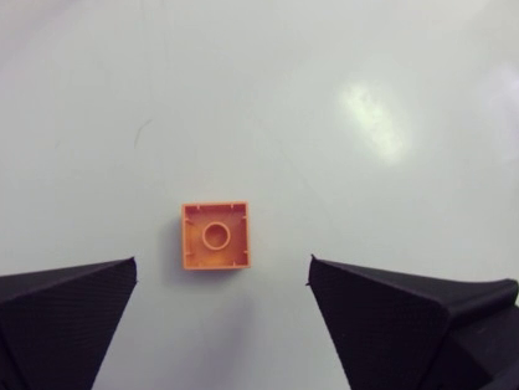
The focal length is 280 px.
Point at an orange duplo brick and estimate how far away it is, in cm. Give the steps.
Position in the image: (214, 234)
Endpoints: (213, 202), (216, 269)
Apparent span = √((216 − 213)² + (269 − 202)²) = 67 px
Real span ≈ 3.2 cm
Depth = focal length × real span ÷ apparent span = 280 × 3.2 ÷ 67 = 13.4 cm
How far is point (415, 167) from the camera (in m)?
0.152
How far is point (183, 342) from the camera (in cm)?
14.1
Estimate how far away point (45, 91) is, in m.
0.176
